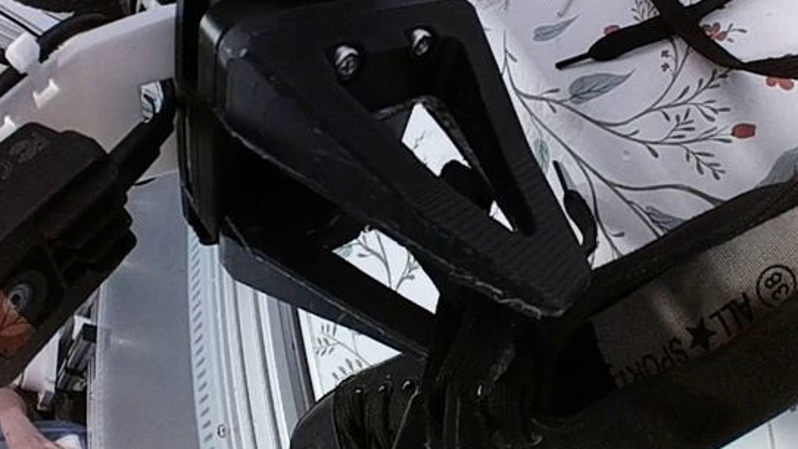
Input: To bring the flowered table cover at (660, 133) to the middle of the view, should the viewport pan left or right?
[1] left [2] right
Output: 2
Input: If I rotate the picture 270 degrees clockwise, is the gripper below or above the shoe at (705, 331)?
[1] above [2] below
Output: 2
